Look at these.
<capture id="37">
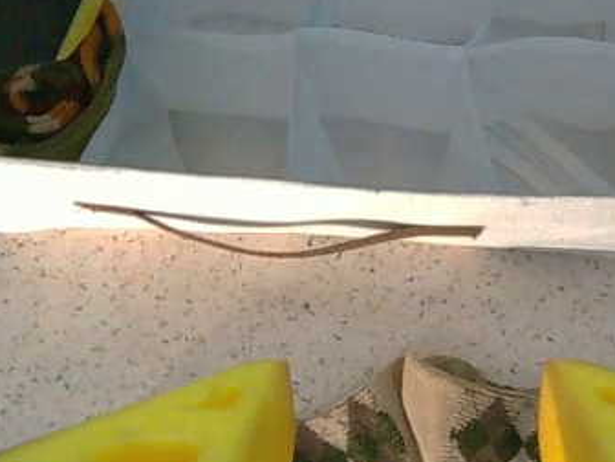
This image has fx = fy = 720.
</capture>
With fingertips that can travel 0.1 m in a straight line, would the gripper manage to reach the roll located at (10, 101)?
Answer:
no
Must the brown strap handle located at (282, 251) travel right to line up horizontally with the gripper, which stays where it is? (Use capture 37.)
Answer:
yes
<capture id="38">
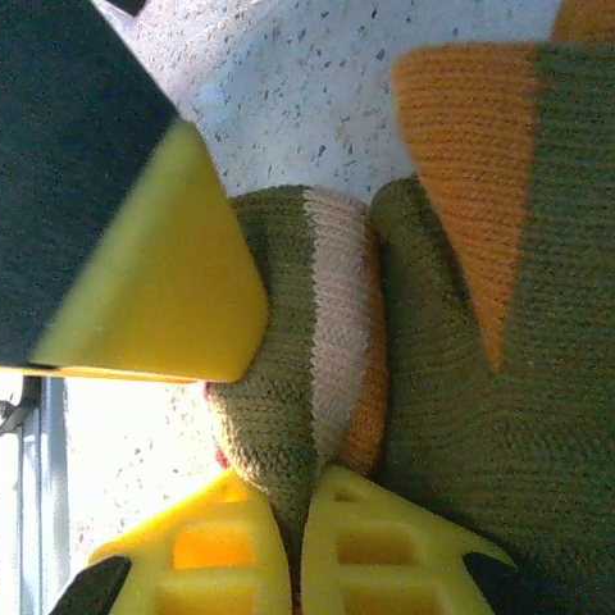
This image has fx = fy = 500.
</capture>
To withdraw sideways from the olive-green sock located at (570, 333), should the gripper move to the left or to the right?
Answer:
left
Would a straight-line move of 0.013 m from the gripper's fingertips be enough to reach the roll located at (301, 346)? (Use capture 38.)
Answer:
no
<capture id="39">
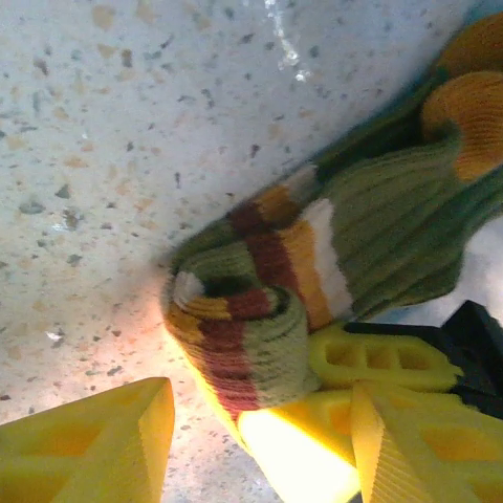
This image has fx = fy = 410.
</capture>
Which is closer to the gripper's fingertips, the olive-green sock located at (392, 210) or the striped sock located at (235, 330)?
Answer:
the striped sock
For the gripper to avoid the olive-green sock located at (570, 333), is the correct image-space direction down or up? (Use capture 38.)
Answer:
down
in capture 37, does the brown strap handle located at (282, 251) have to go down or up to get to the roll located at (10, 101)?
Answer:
up
